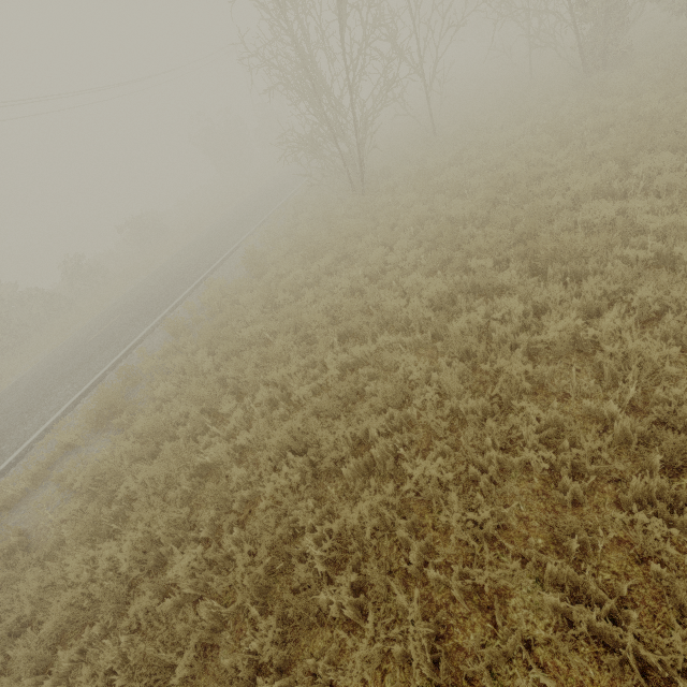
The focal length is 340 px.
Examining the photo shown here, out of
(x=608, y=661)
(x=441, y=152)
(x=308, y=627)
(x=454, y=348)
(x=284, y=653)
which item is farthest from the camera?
(x=441, y=152)

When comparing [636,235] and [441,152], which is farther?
[441,152]

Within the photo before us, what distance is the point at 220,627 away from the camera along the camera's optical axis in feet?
12.9

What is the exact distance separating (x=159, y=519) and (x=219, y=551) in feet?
3.94

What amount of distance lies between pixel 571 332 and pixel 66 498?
9633 mm

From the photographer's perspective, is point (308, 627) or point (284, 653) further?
point (308, 627)

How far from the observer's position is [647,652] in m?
2.38

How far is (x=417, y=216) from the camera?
954 centimetres

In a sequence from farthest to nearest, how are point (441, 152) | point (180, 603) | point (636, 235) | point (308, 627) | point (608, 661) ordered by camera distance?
point (441, 152), point (636, 235), point (180, 603), point (308, 627), point (608, 661)

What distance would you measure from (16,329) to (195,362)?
18.3 m

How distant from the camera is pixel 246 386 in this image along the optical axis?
23.3ft

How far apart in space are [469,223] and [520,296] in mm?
3367

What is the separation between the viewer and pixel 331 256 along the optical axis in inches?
400

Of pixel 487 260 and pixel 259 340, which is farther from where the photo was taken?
pixel 259 340

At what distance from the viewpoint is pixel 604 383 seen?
4215 mm

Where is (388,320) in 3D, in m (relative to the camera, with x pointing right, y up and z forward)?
(0.91, 0.47, 7.02)

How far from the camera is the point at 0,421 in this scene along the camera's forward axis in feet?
36.5

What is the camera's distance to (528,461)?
4.00m

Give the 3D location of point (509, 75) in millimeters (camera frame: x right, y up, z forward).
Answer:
(9211, 14875, 19078)

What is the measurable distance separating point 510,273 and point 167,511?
6947mm

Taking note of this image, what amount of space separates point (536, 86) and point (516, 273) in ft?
46.5

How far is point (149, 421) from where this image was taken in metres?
6.69

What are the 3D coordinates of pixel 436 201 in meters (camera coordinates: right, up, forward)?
(2.80, 4.30, 10.38)
